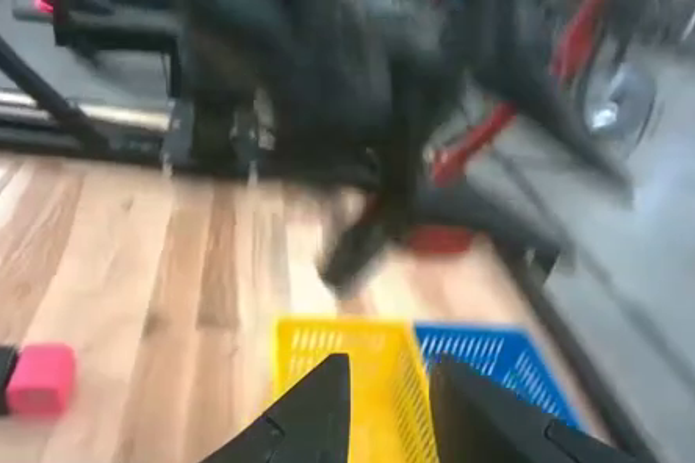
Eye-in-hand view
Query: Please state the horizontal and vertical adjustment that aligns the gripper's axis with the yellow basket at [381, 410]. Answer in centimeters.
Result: Right: 2.0 centimeters; down: 18.5 centimeters
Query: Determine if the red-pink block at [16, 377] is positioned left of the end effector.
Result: Yes
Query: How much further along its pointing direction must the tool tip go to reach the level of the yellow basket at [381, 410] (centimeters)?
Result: Roughly 25.6 centimeters
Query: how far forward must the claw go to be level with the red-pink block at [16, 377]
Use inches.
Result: Roughly 7.7 inches
